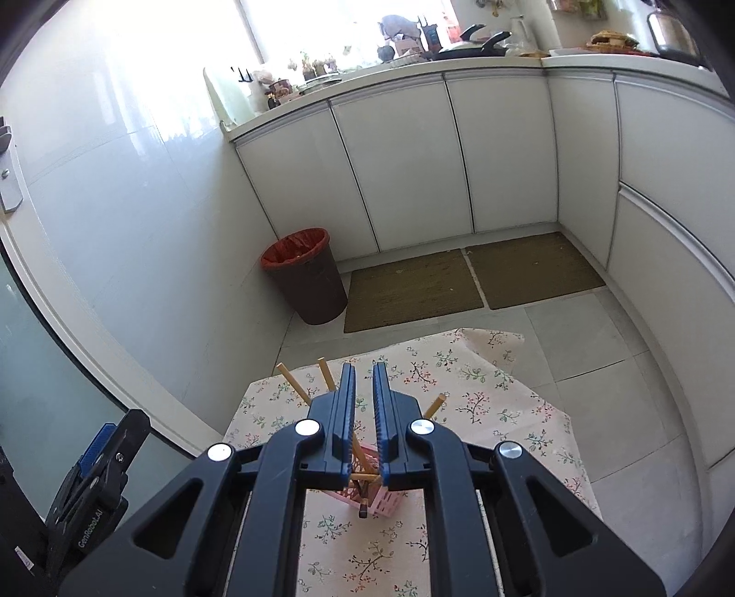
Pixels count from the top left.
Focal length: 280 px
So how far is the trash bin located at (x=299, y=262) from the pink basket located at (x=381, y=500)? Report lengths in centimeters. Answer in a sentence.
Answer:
The trash bin located at (x=299, y=262) and the pink basket located at (x=381, y=500) are 75.5 centimeters apart.
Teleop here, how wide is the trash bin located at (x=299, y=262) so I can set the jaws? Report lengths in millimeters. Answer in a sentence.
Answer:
Width-wise, the trash bin located at (x=299, y=262) comes in at 221 millimeters.
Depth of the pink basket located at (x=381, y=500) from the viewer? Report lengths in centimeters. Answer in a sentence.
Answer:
The pink basket located at (x=381, y=500) is at a depth of 25.7 centimeters.
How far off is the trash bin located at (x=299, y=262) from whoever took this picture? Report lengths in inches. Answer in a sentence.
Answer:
In camera coordinates, the trash bin located at (x=299, y=262) has a depth of 35.0 inches.
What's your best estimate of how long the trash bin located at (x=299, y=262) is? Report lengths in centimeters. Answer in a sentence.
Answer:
The longest measurement of the trash bin located at (x=299, y=262) is around 36.9 centimeters.
